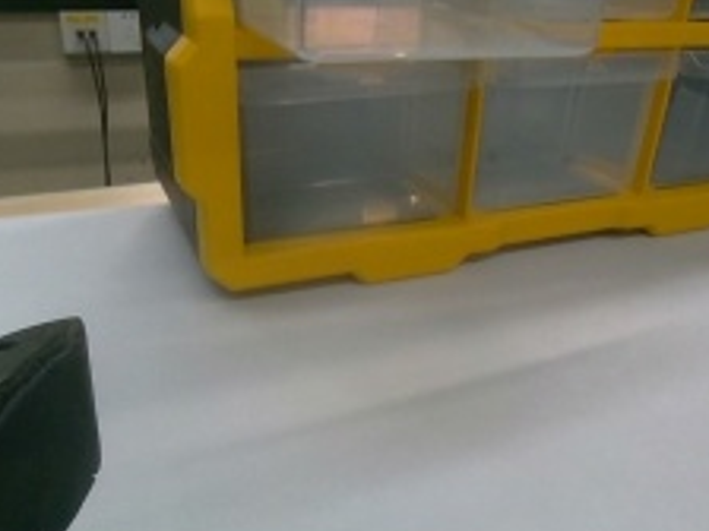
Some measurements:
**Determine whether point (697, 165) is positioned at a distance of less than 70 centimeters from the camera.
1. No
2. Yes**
2

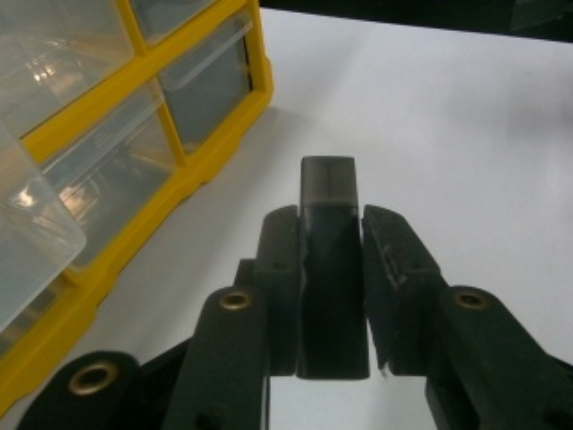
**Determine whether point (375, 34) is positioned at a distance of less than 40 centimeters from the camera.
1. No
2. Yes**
1

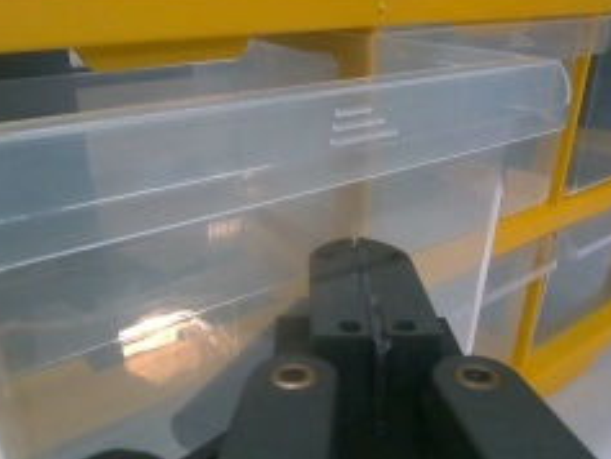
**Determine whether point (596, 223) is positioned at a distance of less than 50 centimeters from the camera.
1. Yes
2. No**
1

